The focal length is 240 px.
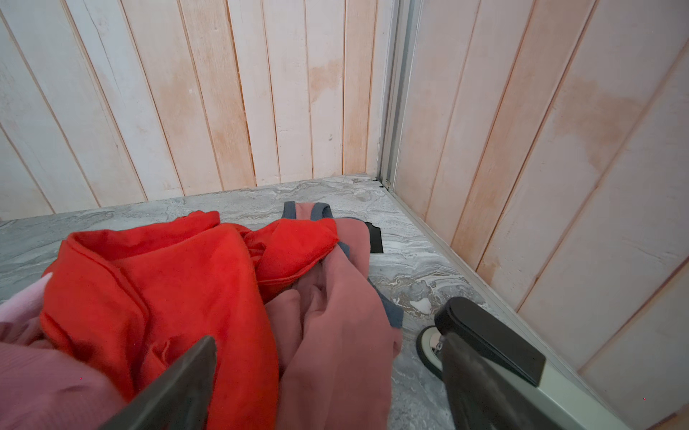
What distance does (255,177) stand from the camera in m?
0.488

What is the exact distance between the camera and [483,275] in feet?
1.142

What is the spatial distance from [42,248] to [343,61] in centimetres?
52.7

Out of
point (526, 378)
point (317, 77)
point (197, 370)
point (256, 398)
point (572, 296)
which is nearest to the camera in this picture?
point (197, 370)

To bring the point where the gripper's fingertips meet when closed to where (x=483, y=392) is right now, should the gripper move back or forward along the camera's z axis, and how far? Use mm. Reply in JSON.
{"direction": "back", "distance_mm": 25}

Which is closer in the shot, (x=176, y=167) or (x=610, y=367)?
(x=610, y=367)

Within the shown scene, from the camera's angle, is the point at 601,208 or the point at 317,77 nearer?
the point at 601,208

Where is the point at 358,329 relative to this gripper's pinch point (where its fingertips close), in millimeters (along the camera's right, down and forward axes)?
(23, 31, 80)

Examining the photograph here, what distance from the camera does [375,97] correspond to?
0.477 m

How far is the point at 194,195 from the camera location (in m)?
0.443

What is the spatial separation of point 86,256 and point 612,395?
1.439 feet

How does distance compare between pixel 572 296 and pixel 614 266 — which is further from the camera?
pixel 572 296

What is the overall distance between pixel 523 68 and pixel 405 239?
0.740 feet

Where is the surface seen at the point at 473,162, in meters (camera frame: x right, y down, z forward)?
(0.205, -0.064, 0.339)

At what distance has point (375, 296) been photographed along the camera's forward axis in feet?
0.642

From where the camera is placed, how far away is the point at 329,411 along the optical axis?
5.80 inches

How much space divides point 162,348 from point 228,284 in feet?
0.157

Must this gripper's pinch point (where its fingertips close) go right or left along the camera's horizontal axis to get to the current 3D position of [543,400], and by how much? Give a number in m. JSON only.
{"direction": "right", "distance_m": 0.134}

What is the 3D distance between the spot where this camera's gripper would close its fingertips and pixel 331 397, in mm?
79

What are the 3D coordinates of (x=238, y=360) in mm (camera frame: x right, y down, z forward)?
(-48, 75, 129)

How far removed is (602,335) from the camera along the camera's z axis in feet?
0.745

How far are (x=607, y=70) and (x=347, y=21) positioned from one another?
34.5 centimetres

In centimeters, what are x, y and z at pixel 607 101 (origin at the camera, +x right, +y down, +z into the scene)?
(23.7, -8.7, 20.4)

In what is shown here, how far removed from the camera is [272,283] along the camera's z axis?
21.2cm

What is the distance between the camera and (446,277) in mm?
285

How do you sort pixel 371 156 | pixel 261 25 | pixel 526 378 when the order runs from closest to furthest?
1. pixel 526 378
2. pixel 261 25
3. pixel 371 156

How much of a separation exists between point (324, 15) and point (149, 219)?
0.419 metres
